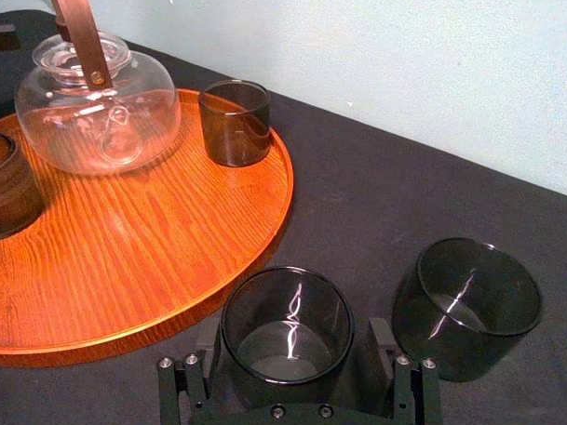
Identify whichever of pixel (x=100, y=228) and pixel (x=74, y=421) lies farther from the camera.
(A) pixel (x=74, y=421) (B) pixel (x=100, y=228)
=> B
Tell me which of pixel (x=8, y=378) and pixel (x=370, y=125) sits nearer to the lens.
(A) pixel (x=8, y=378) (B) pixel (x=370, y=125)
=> A
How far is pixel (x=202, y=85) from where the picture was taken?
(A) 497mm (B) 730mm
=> A
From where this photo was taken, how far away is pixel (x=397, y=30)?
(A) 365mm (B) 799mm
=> A
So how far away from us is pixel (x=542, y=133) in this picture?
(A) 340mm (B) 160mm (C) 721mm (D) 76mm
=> A
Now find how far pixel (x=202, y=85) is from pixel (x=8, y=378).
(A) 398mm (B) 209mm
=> A
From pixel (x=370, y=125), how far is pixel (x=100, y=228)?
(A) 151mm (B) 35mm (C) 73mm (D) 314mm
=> D
